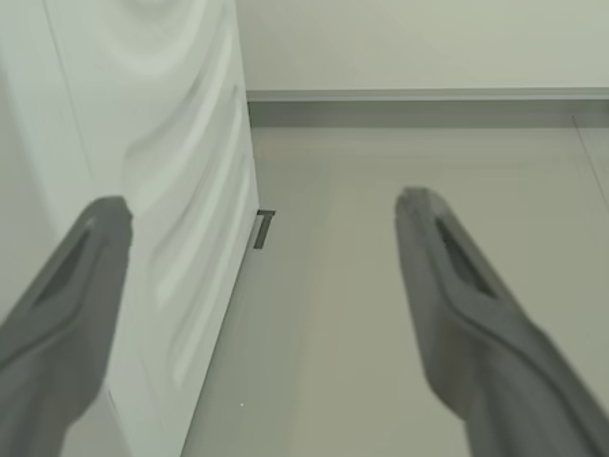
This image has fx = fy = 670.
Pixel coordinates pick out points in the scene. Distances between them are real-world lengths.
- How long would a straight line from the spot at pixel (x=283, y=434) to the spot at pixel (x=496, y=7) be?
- 0.637 m
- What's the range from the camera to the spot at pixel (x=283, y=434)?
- 0.656 m
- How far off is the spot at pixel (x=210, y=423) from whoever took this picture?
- 0.666 m
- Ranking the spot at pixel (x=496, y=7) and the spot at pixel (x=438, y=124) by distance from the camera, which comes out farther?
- The spot at pixel (x=438, y=124)
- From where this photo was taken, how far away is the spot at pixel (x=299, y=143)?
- 1.059 m
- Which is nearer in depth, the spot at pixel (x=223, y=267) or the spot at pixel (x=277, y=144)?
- The spot at pixel (x=223, y=267)
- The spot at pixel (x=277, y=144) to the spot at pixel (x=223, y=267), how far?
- 0.370 m
